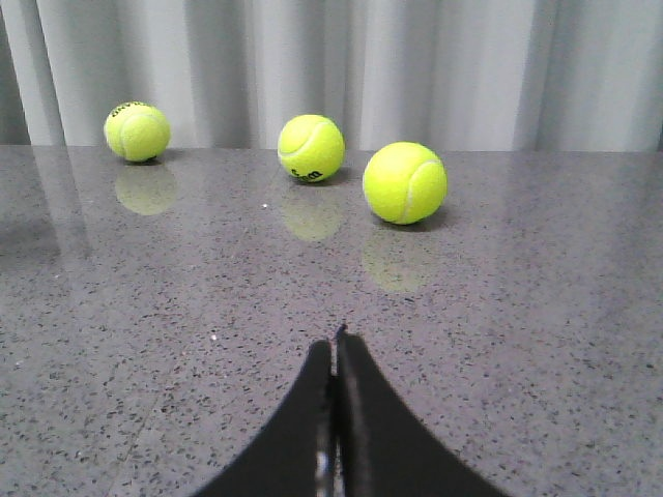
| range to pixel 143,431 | 214mm |
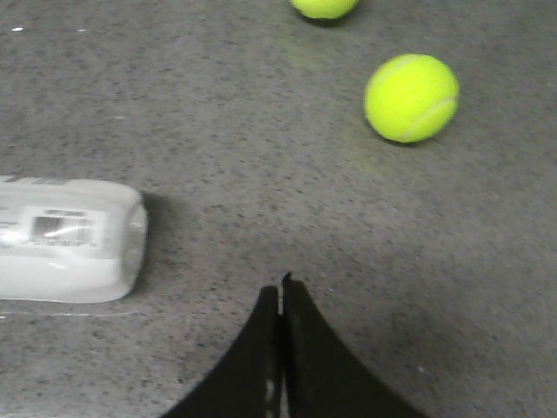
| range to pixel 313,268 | 313mm |
